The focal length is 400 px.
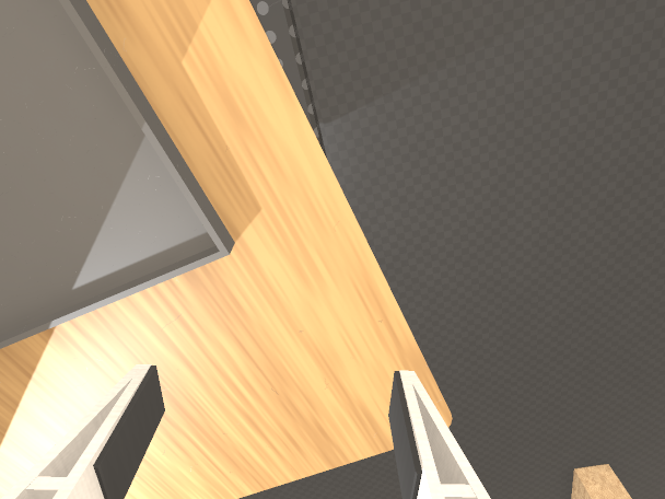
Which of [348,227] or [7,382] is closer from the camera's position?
[348,227]

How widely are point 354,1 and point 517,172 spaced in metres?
0.532

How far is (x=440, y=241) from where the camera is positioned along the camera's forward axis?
1.033 metres

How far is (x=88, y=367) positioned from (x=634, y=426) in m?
1.738

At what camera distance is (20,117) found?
0.171 metres

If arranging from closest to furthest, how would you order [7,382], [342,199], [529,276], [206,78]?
1. [206,78]
2. [342,199]
3. [7,382]
4. [529,276]

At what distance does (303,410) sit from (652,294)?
1264 mm

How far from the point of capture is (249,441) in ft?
0.903

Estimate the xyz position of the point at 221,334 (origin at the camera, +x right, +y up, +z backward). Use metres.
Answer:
(-0.065, -0.050, -0.231)

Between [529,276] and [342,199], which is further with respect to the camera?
[529,276]

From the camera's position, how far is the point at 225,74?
6.59 inches

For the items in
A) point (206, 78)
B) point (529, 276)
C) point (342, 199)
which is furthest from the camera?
point (529, 276)

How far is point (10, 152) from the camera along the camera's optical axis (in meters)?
0.178

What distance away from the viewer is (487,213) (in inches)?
39.35

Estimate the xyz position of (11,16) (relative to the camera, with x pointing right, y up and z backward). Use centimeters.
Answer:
(-12.6, 9.1, -15.4)

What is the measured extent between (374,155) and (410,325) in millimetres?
516

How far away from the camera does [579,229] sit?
3.359ft

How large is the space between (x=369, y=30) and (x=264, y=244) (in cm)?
75.7

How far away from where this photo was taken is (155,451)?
27.8 cm

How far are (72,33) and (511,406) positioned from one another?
149.0cm

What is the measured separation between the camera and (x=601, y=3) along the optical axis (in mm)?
793

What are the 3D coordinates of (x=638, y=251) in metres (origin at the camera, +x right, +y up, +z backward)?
(0.815, -0.004, -1.057)
